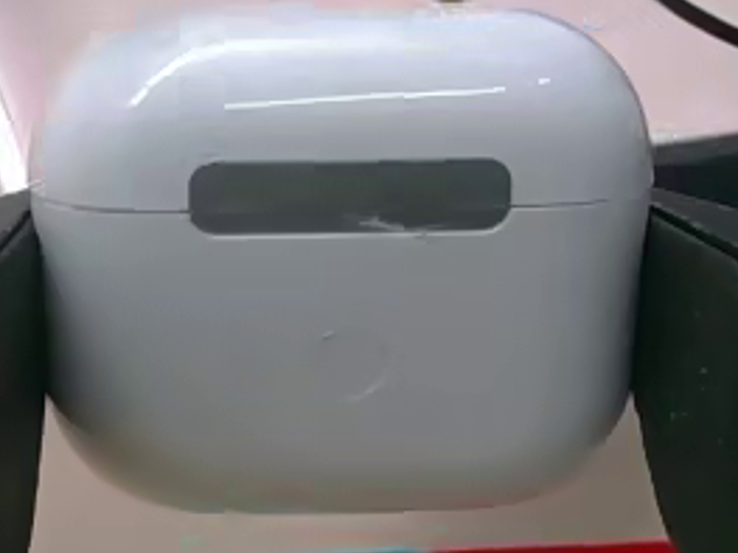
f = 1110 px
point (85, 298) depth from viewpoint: 88 mm
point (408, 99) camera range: 85 mm
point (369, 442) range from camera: 94 mm
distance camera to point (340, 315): 90 mm
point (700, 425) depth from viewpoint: 87 mm
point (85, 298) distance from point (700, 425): 48 mm
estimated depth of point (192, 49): 84 mm
